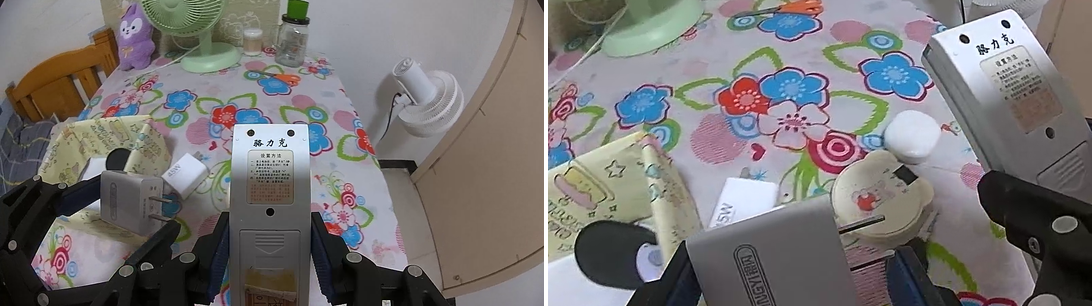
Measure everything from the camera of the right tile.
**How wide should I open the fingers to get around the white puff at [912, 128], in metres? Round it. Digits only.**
0.05

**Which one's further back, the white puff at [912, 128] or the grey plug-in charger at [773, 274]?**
white puff

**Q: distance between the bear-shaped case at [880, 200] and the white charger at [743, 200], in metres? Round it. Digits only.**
0.11

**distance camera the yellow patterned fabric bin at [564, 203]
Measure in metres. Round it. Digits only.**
0.23

